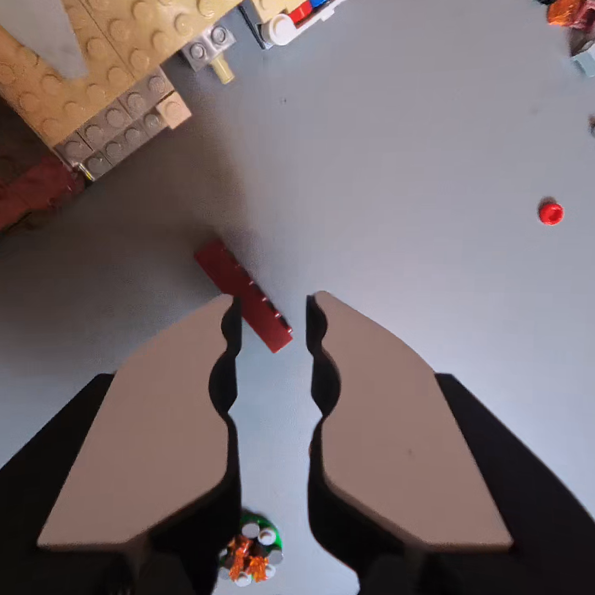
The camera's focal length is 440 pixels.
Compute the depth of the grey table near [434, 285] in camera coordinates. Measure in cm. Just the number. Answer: 18.1
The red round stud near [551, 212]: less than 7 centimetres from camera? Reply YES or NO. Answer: NO
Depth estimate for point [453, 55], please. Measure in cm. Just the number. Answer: 16.5
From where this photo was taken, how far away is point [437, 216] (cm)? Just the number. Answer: 17.6
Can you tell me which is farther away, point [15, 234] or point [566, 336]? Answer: point [566, 336]
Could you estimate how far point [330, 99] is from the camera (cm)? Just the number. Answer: 16.3
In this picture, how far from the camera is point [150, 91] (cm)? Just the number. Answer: 13.6
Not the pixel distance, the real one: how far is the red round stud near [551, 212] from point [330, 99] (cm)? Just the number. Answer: 9.5
